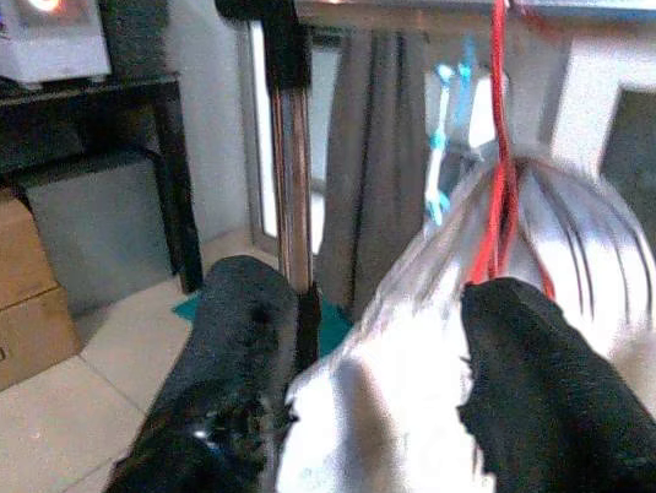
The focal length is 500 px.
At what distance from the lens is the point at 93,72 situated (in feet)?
3.65

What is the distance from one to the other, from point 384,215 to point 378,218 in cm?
1.7

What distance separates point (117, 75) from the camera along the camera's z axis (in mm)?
1174

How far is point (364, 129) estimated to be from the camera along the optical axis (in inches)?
40.99

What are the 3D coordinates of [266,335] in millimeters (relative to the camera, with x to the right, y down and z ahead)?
(-9, 14, 75)

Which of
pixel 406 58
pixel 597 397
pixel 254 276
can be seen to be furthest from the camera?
pixel 406 58

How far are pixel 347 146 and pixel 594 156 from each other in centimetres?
54.0

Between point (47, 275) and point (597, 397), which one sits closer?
point (597, 397)

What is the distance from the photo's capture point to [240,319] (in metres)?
0.07

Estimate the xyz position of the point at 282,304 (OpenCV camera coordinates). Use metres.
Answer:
(-0.008, 0.010, 0.087)

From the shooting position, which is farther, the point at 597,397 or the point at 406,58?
the point at 406,58

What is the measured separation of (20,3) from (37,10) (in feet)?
0.10

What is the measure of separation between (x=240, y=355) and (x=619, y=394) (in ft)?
0.17

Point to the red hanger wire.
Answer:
(502, 166)

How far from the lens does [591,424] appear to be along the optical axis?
0.198 ft

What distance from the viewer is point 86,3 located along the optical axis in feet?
3.50

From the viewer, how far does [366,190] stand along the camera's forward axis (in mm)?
1094

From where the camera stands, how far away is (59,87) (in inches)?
42.76
